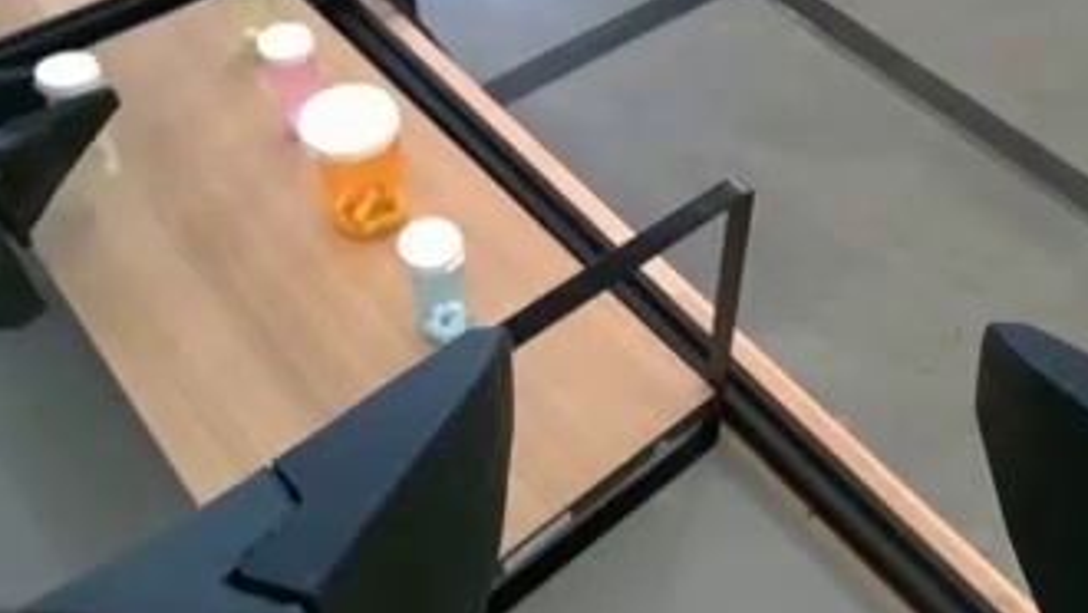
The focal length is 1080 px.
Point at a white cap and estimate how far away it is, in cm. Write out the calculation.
Pixel: (351, 113)
Edge pixels: (298, 121), (397, 121)
Size in the image = 397 - 298 = 99 px
Real size ≈ 4.4 cm
Distance = focal length * real size / size in the image = 1080 * 4.4 / 99 = 48.0 cm
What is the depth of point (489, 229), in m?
0.53
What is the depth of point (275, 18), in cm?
63.6
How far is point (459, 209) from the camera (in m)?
0.54
